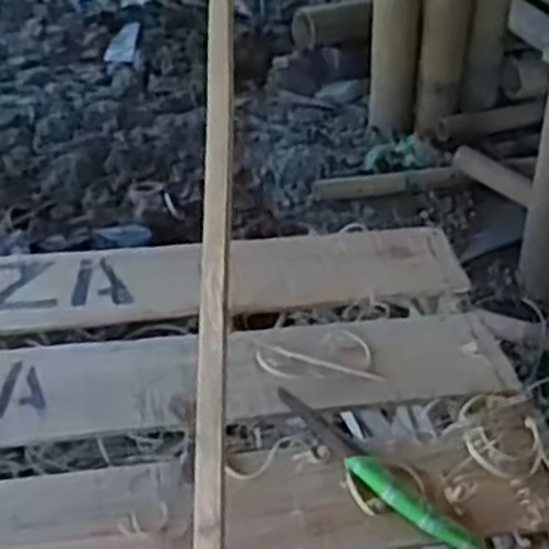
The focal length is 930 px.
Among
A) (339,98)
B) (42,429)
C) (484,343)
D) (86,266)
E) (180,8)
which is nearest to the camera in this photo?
(42,429)

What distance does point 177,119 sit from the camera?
1.701 metres

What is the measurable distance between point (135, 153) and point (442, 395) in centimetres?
106.3

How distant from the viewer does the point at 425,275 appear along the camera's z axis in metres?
0.777

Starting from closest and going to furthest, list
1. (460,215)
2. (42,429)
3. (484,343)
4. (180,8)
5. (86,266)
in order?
(42,429) → (484,343) → (86,266) → (460,215) → (180,8)

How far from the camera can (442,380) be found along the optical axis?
0.666 metres

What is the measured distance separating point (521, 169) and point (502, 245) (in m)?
0.119

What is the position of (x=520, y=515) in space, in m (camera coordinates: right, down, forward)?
(0.151, 0.149, 0.558)

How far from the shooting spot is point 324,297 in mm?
751

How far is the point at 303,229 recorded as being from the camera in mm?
1478

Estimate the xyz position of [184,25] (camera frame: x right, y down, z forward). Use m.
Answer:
(-0.190, -0.530, 2.024)

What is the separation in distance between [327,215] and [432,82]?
1.115 feet

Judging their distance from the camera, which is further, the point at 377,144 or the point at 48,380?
the point at 377,144

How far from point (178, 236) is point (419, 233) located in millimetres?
684

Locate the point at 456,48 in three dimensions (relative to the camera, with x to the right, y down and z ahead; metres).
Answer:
(0.314, -0.389, 1.607)

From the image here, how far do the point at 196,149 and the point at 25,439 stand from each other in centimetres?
106.2

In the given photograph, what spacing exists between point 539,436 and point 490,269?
0.822 metres

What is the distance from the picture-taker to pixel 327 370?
2.185 ft

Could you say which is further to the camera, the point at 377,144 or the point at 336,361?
the point at 377,144

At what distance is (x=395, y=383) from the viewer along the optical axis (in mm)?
665

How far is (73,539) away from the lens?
0.550m

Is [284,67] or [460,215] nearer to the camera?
[460,215]

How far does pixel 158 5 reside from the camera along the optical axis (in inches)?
80.31
